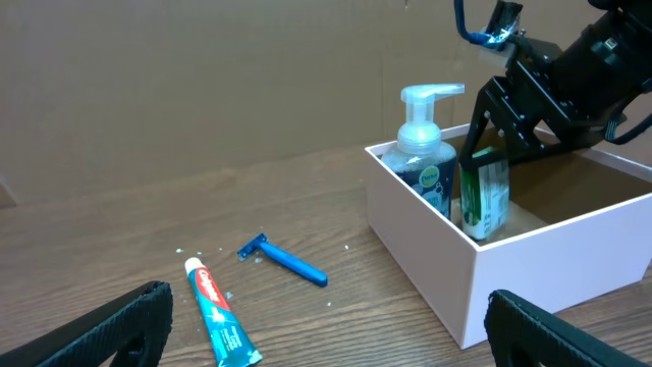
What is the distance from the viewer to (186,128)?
563 millimetres

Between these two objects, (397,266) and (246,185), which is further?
(246,185)

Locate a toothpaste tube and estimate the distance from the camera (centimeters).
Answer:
[220, 316], 29.0 centimeters

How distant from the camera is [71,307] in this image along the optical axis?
0.342 meters

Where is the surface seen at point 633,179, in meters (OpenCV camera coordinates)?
(0.245, -0.004, 0.263)

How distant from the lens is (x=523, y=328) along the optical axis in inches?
3.05

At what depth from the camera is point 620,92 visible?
23.3 centimetres

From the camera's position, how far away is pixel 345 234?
399mm

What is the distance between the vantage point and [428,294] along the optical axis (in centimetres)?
29.1

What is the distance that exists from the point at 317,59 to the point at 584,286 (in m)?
0.468

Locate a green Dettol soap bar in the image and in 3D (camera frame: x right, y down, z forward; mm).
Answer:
[485,194], at (165, 10, 344)

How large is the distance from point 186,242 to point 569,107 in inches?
16.65

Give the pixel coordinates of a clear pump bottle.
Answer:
(426,153)

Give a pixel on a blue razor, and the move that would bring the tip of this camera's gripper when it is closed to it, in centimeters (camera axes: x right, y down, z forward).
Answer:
[285,262], offset (-4.3, 4.9, 25.6)

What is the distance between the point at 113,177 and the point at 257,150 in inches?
10.02

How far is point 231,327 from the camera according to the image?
0.282 metres

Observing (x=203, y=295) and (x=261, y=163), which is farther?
(x=261, y=163)

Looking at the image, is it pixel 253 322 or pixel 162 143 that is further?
pixel 162 143

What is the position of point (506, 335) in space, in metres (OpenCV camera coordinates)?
(0.046, 0.039, 0.084)

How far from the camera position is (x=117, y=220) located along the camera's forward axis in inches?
19.23

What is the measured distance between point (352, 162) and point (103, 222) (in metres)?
0.397
